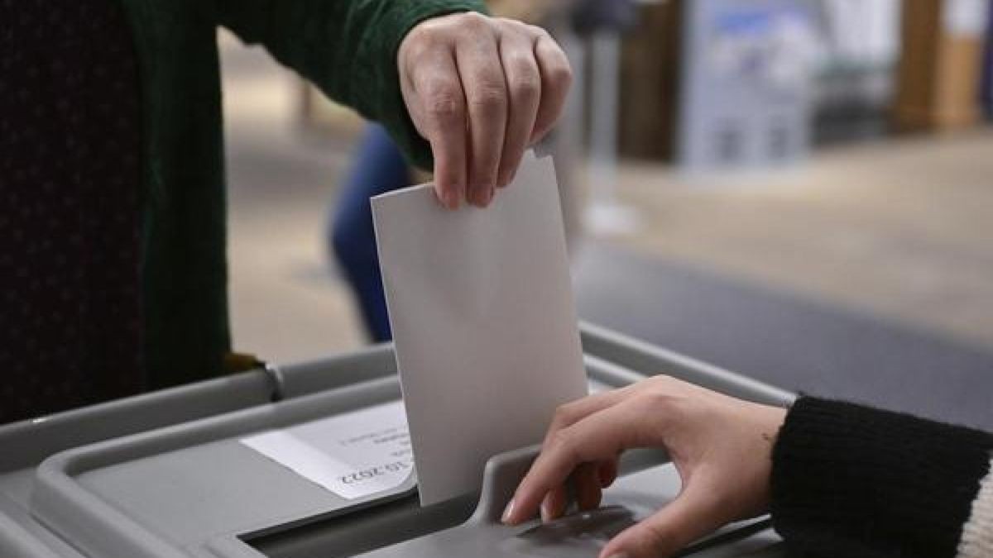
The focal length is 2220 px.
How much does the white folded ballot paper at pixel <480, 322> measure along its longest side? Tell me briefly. Somewhere around 0.2 m.
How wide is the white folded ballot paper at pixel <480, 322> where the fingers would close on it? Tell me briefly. About 0.1 m, judging by the image.
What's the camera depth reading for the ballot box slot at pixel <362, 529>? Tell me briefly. 1.2 m, roughly.
